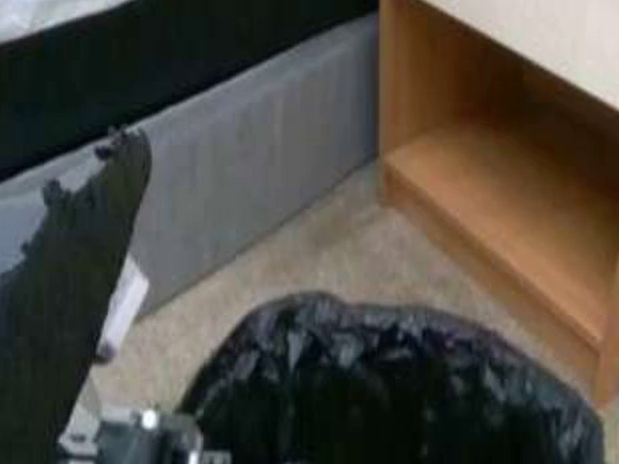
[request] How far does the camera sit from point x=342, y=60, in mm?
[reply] 914 millimeters
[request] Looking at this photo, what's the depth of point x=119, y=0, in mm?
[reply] 673 millimeters
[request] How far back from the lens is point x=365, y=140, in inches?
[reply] 39.2 inches
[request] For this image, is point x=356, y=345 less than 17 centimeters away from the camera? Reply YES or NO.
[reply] NO
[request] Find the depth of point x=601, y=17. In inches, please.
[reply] 22.6 inches
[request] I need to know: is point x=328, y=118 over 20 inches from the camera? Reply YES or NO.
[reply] YES
